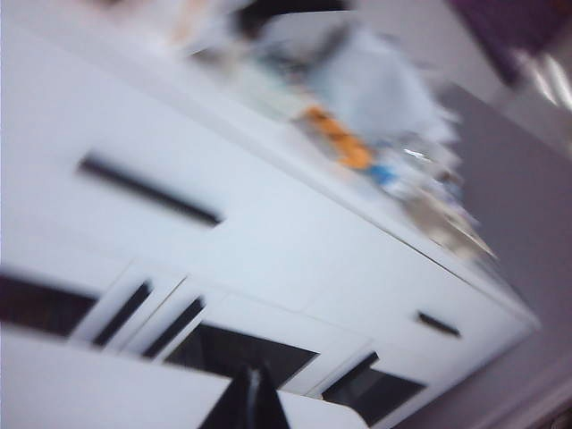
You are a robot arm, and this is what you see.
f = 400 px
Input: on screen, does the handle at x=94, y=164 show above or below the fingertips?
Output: above
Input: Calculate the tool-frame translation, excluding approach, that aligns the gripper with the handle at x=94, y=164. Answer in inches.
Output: left: 6.7 in and down: 2.2 in
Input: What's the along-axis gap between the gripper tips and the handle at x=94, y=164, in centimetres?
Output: approximately 27.0 cm
